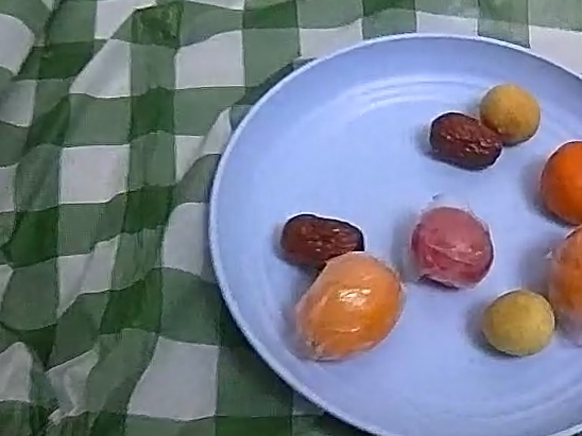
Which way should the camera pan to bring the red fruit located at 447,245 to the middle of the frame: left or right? Right.
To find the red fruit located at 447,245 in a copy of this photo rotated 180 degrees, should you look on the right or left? Left.
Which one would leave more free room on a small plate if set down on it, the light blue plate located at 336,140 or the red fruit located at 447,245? The red fruit.
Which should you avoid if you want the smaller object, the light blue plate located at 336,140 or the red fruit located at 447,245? The light blue plate.
